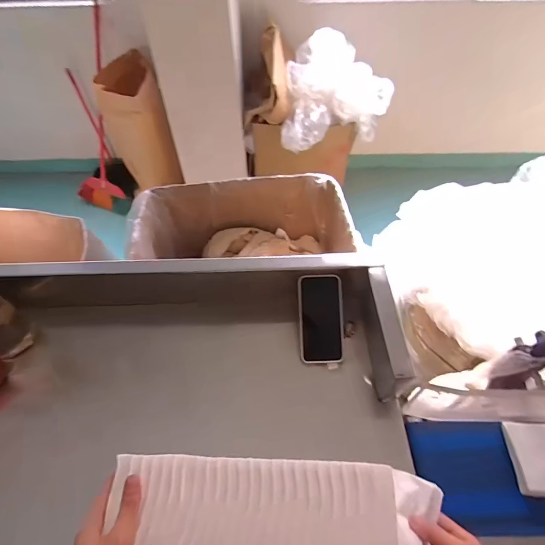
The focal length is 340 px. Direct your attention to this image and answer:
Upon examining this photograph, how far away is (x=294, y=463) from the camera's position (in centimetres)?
43.2

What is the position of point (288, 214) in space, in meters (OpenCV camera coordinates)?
(0.055, -0.196, 1.156)

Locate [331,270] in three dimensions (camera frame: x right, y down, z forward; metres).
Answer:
(0.105, -0.004, 0.614)

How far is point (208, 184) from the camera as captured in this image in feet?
3.428

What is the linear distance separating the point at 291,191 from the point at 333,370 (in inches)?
25.88

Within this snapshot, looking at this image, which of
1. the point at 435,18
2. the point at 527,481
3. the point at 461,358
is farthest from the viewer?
the point at 435,18

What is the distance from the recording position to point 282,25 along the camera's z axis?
1708mm

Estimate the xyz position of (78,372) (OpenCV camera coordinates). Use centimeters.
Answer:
(-35.2, 18.1, 62.4)

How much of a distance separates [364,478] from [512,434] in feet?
0.861

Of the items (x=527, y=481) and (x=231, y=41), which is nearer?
(x=527, y=481)

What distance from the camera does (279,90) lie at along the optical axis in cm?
154.8

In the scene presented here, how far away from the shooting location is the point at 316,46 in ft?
5.238

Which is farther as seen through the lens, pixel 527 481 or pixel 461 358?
pixel 461 358

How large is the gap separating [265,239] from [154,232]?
13.49 inches

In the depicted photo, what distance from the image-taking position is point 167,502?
0.407 metres

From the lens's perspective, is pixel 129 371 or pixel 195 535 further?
pixel 129 371

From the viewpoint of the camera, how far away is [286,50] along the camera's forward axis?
178.7 centimetres

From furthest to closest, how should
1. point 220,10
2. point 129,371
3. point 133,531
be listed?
point 220,10, point 129,371, point 133,531

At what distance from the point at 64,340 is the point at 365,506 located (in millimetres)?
574

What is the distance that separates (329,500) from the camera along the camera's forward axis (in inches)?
16.11

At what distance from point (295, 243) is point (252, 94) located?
44.71 inches

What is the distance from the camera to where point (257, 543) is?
1.274 feet

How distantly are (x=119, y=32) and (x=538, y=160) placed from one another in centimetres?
191.9
